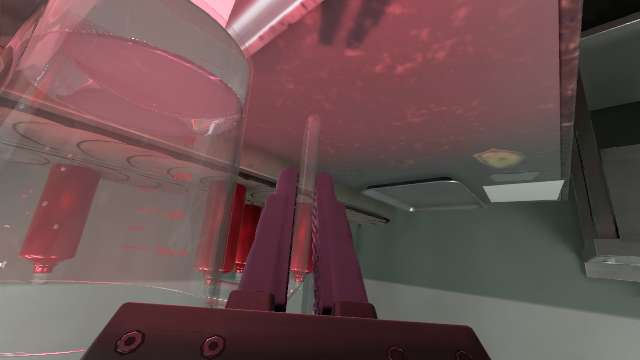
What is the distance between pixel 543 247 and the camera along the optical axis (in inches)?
48.85

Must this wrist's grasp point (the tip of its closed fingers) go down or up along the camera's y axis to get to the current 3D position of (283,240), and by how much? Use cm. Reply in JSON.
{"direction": "down", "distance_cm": 2.2}

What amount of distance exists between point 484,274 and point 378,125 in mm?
1374

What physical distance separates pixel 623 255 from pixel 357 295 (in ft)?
3.244

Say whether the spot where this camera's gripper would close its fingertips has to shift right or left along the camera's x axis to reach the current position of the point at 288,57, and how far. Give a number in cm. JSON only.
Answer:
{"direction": "left", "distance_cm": 2.3}

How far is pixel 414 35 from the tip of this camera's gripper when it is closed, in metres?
0.171

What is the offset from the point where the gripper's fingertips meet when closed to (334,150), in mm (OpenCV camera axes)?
(37, -58, 333)

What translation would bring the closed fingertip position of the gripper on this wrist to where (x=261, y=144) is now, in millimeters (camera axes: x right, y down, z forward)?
(-103, -70, 333)

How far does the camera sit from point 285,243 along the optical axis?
3.82 inches

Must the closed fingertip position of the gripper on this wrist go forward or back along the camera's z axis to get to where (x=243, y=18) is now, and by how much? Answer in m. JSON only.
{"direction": "forward", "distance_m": 0.055}

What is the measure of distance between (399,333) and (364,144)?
16.56 inches

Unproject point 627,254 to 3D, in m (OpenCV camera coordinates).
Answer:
(0.792, 0.192, 0.669)

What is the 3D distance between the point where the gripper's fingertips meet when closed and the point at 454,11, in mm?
182

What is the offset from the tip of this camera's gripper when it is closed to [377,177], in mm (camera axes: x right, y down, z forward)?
(153, -7, 479)

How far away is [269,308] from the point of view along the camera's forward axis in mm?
68

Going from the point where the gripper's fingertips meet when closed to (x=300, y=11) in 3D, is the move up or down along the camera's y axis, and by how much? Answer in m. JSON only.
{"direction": "up", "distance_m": 0.128}

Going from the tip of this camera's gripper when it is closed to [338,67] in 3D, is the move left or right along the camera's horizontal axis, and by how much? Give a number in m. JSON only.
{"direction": "right", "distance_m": 0.029}

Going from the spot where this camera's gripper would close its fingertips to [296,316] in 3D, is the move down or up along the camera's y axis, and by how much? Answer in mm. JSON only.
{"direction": "down", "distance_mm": 30}

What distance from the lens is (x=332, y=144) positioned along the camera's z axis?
474 mm

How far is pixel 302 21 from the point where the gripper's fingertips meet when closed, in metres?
0.151
